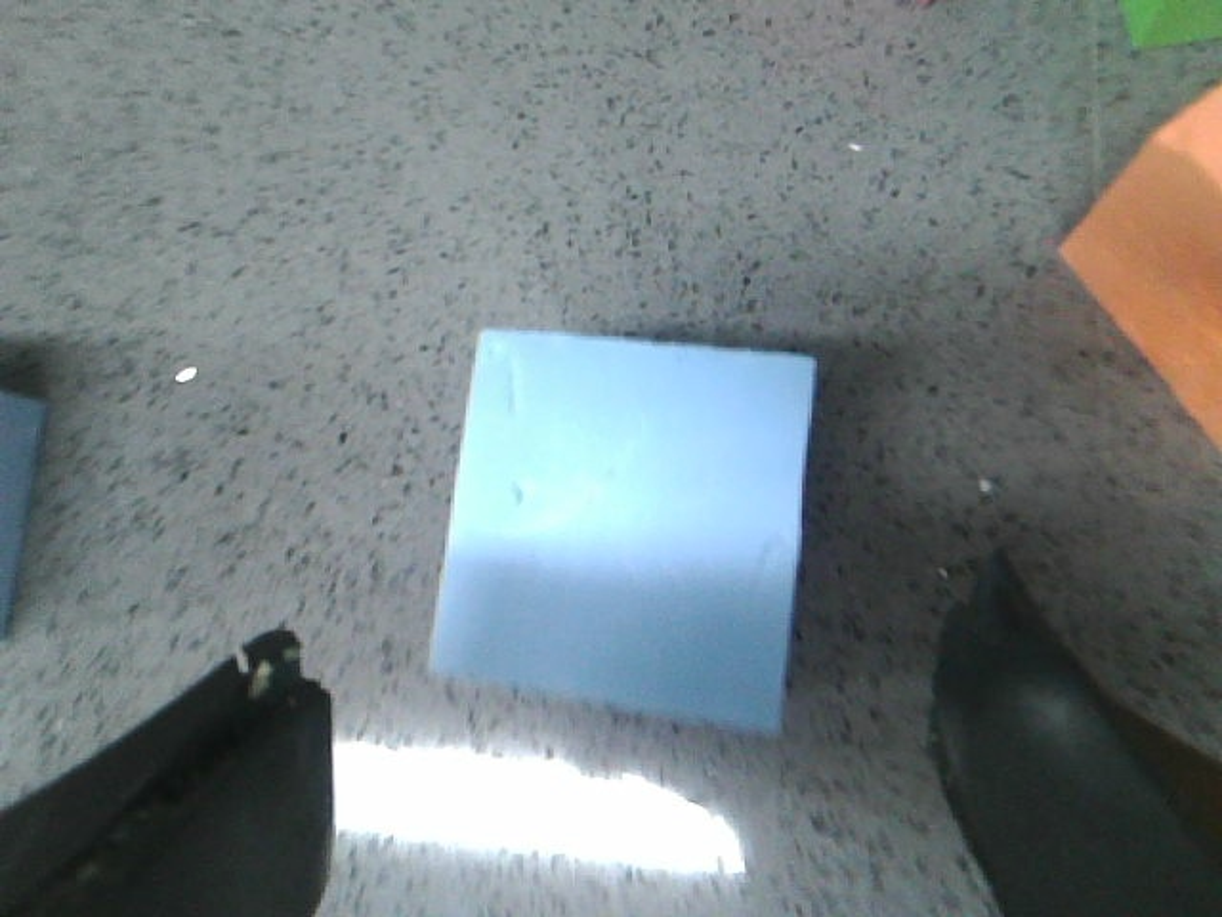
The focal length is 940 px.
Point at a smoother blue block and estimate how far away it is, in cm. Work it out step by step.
Location: (625, 520)
Edge pixels: (604, 699), (644, 342)
Size in the image = √((644 - 604)² + (699 - 342)²) = 359 px
Real size ≈ 6.0 cm
Depth = focal length · real size / size in the image = 940 · 6.0 / 359 = 15.7 cm
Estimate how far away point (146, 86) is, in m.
0.258
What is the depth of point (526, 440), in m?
0.163
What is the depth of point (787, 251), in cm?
22.1
